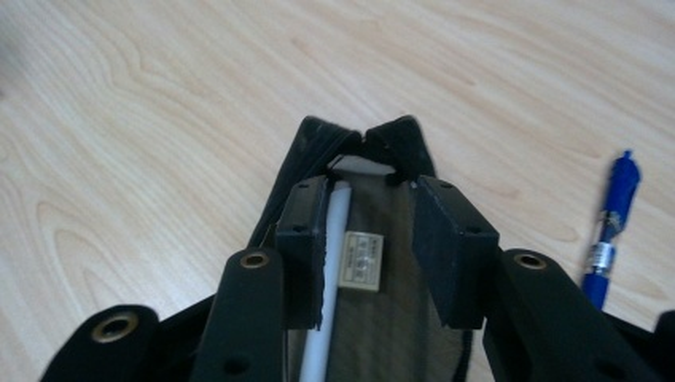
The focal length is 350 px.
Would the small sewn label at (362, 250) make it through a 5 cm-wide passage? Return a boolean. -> true
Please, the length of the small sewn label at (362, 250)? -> 3.3 cm
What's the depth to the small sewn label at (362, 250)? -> 20.4 cm
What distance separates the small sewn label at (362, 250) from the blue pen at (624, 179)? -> 17.1 cm
